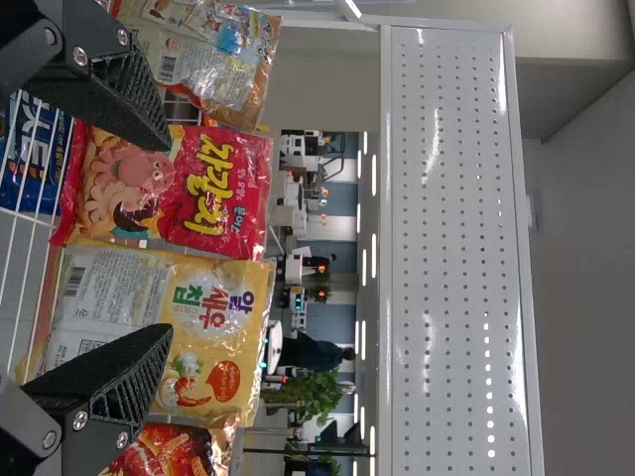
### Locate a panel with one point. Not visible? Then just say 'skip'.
(456, 249)

